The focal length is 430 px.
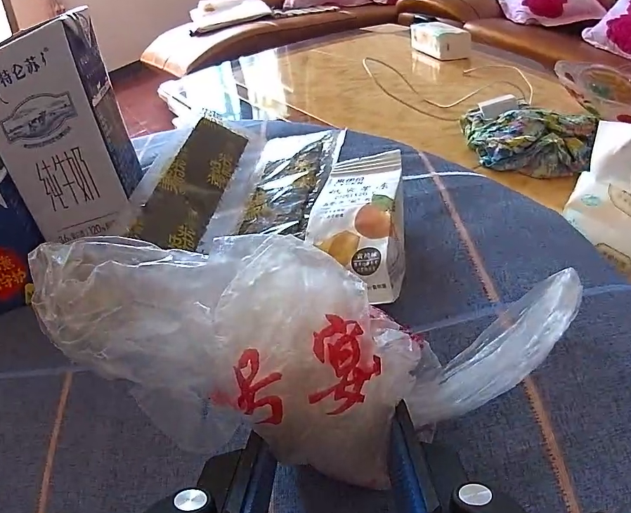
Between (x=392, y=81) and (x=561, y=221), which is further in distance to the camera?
(x=392, y=81)

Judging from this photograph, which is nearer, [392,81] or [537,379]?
[537,379]

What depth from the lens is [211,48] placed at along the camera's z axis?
66.59 inches

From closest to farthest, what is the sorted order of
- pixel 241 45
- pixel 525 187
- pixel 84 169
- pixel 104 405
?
pixel 104 405 < pixel 84 169 < pixel 525 187 < pixel 241 45

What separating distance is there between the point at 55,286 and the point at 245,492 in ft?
0.25

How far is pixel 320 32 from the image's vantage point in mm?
1841

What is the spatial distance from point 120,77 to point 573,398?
3632 mm

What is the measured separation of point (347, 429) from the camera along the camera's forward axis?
0.327ft

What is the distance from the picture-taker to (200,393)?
0.329 feet

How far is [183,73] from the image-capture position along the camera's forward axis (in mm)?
1689

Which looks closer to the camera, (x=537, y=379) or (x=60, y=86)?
(x=537, y=379)

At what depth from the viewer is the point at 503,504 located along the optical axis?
6.7cm

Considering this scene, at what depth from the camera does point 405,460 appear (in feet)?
0.28

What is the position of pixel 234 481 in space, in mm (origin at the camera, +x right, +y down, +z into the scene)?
(-17, 47, 81)

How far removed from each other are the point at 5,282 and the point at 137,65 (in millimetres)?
3465

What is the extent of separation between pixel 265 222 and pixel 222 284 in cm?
10.2

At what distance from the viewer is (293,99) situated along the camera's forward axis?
0.79 m

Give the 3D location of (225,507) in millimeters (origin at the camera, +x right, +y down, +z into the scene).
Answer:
(-18, 48, 73)

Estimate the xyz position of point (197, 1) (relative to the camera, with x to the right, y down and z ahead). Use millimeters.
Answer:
(-958, -2112, 3018)

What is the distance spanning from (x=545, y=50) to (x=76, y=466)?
165.1cm

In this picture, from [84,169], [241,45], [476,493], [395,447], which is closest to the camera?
[476,493]

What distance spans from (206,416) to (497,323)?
0.10 m

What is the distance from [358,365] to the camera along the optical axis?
0.323 feet
